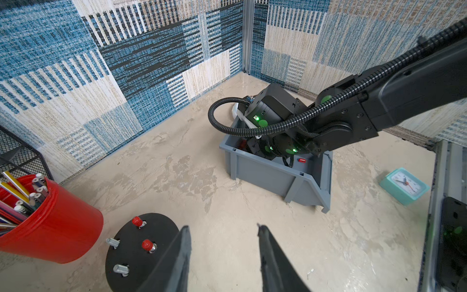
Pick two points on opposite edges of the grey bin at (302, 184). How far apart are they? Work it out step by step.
True size ~ 23.1 cm
Edges: (226, 165), (330, 182)
Apparent size = sqrt((330 - 226)**2 + (182 - 165)**2) = 105 px
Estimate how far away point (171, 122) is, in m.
0.592
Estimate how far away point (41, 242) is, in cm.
26.6
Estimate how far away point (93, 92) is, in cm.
43.4
